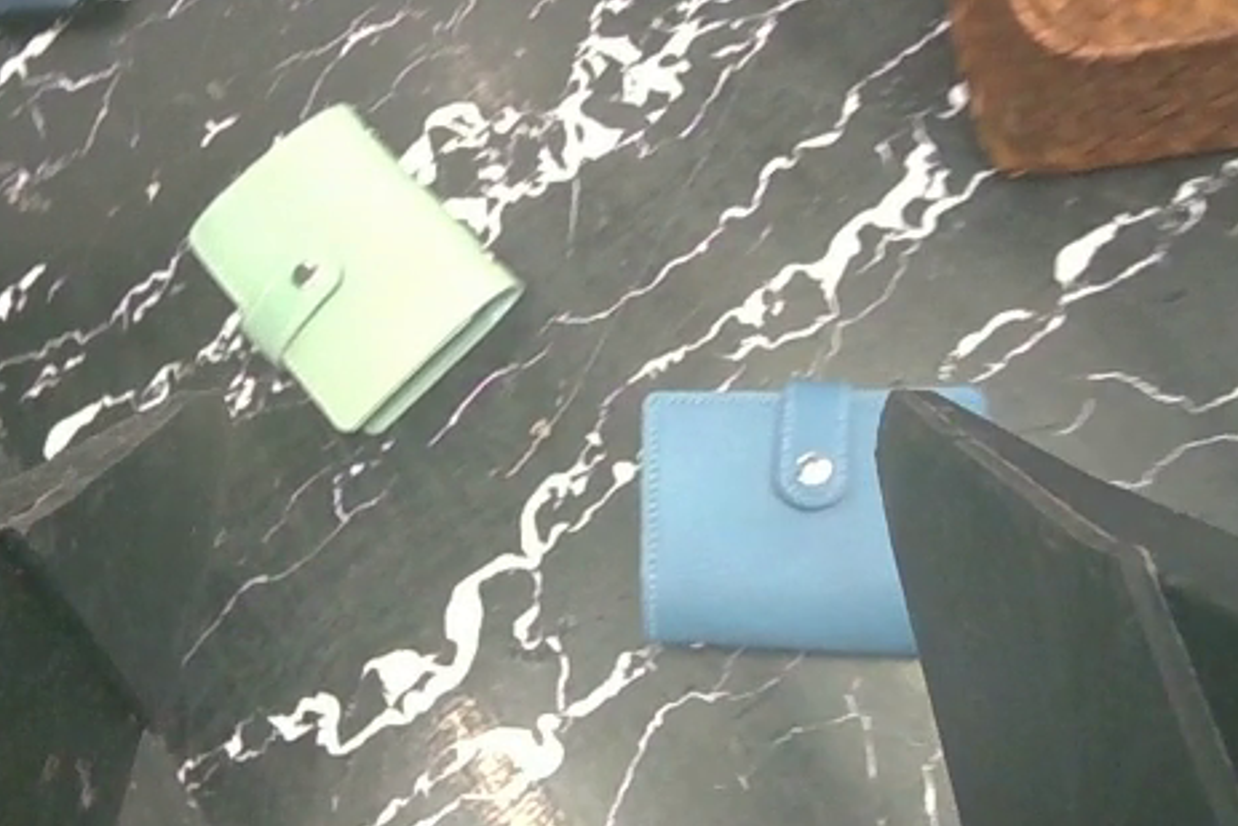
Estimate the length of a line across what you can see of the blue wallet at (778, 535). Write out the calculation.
Actual size ≈ 7.5 cm
Edges: (778, 394), (778, 648)
Size in the image = 648 - 394 = 254 px
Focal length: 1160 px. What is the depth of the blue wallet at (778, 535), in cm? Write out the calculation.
Distance = focal length × actual size / size in the image = 1160 × 7.5 / 254 = 34.3 cm
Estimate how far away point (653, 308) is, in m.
0.401
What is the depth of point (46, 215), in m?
0.464
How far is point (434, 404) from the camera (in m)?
0.405
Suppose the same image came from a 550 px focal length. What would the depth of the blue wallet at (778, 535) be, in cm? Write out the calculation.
Distance = focal length × actual size / size in the image = 550 × 7.5 / 254 = 16.2 cm
